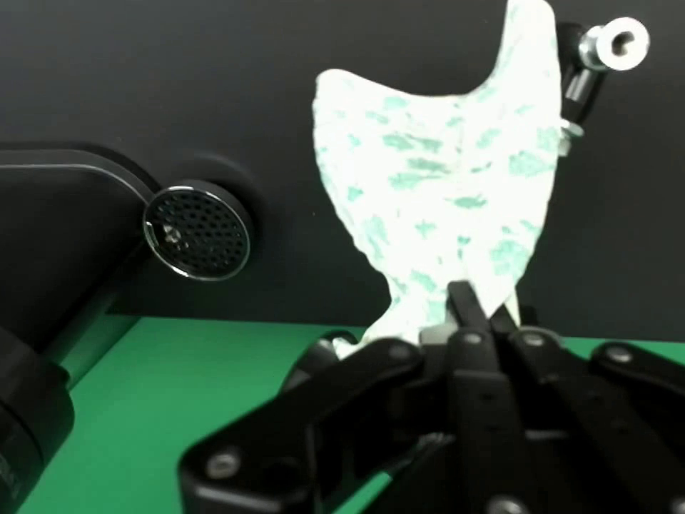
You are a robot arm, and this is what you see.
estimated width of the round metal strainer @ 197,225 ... 89 millimetres.
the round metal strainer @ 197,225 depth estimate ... 431 millimetres.
